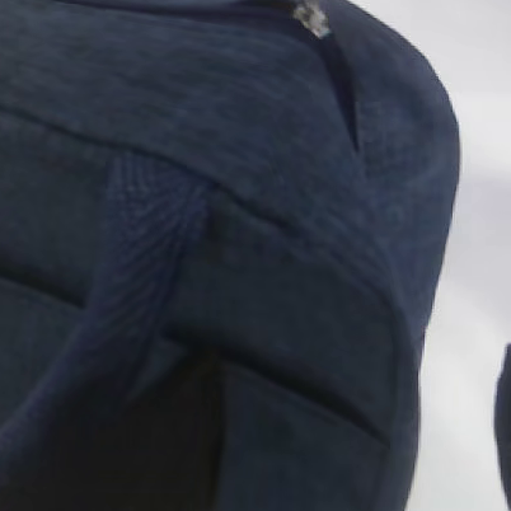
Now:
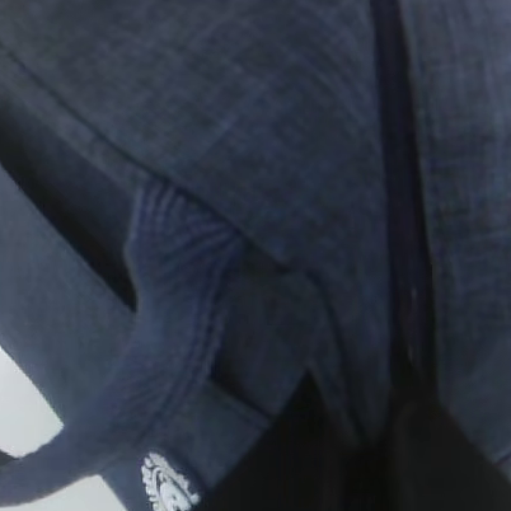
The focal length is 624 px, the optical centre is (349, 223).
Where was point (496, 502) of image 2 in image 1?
on the gripper
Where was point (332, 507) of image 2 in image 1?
on the gripper
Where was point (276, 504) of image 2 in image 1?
on the gripper
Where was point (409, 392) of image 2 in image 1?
on the gripper
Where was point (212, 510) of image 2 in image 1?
on the gripper
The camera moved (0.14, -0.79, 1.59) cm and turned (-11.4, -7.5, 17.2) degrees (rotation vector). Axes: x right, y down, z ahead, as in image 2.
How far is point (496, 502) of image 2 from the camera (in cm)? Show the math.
Match in image 1: it moves with the camera, so can't triangulate
Estimated depth ~ 6.9 cm
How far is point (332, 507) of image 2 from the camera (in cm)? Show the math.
Match in image 1: it moves with the camera, so can't triangulate
Estimated depth ~ 6.9 cm
